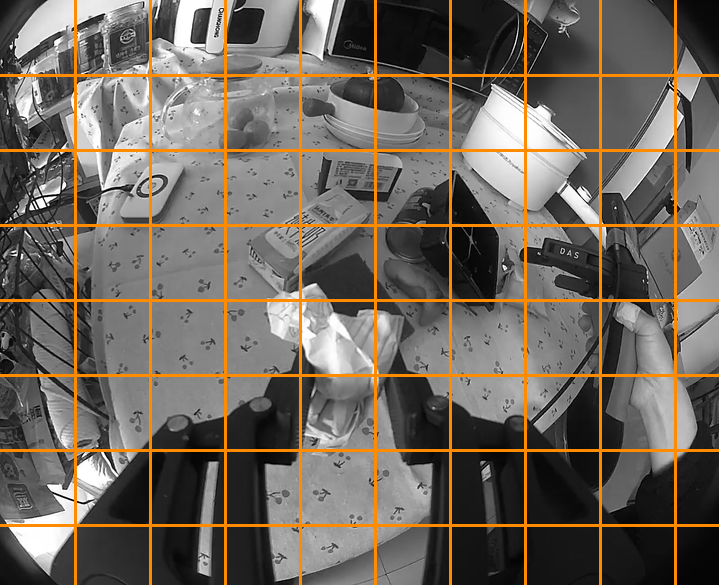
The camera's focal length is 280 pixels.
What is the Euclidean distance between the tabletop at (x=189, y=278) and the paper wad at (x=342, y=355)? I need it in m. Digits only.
0.189
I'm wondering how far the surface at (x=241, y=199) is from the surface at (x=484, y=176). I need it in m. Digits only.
0.414
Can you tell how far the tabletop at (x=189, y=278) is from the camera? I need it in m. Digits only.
0.223
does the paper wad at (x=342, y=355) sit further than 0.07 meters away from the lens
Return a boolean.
true
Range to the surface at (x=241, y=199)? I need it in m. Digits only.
0.288
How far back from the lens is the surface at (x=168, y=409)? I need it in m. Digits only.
0.161
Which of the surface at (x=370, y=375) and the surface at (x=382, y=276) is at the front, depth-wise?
surface at (x=370, y=375)
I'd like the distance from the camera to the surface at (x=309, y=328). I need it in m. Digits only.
0.112
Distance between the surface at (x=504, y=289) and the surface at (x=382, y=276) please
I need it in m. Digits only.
0.145
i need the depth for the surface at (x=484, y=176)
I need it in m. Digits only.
0.438
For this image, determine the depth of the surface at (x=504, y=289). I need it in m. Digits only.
0.280
